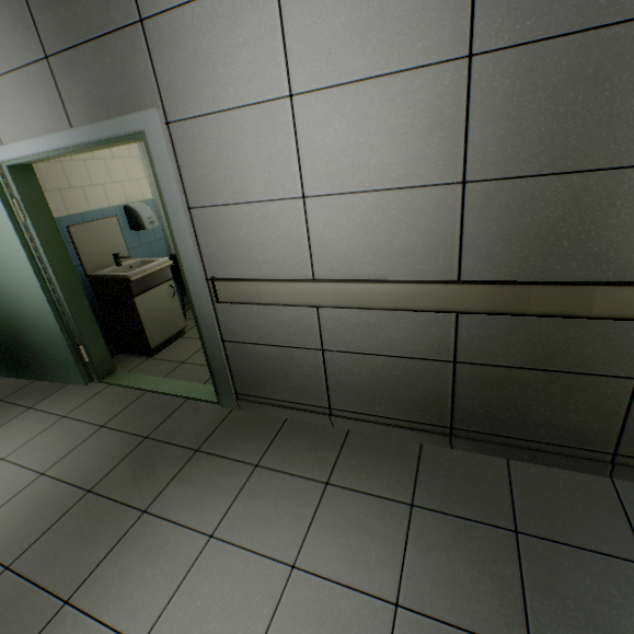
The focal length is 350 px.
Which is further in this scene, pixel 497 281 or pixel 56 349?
pixel 56 349

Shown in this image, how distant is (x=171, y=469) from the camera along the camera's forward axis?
2.39 m

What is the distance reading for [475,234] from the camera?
67.6 inches

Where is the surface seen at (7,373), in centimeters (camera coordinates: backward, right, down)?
(-378, -342, 63)

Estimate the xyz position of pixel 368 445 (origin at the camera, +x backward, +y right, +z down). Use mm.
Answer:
(-2393, 345, 868)

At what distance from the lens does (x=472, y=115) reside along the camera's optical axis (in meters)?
1.52

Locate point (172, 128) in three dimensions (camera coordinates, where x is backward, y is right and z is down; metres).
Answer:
(-2.04, -0.86, -1.12)

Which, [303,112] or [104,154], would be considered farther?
[104,154]

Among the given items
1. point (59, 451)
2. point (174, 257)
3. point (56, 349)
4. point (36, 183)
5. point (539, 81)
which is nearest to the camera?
point (539, 81)

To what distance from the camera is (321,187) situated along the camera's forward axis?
1883 mm

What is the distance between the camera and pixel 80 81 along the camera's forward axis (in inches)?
83.8

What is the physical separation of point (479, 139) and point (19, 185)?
11.0 ft

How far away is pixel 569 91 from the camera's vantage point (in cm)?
138

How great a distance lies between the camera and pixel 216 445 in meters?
2.55

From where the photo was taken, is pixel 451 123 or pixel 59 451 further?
pixel 59 451

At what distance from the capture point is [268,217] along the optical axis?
207 centimetres

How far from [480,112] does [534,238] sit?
2.00 ft

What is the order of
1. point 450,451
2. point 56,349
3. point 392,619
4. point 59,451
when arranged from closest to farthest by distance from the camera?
point 392,619
point 450,451
point 59,451
point 56,349

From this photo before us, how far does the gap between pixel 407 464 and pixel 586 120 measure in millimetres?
1942

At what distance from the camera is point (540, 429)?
204 centimetres

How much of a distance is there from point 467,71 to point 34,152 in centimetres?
287

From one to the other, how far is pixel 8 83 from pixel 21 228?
1070 mm

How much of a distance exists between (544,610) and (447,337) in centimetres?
123
